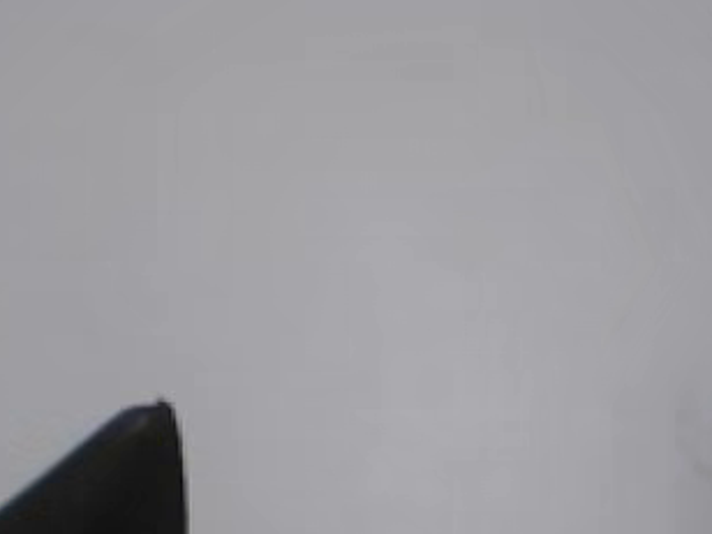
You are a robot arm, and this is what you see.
What's the straight distance from pixel (190, 82) over to pixel (574, 70) (metres)?
0.134 m.
Length of the straight line joining pixel (636, 35) and pixel (269, 368) (metres)?
0.166 m.
Estimate the real-world distance between pixel (58, 149) and pixel (345, 350). Measure in metres.
0.128 m.
Tell me the distance from the viewpoint to pixel (269, 368). Measure in metres.
0.359 m.
Range to pixel (190, 82) (metres)?
0.403 m.
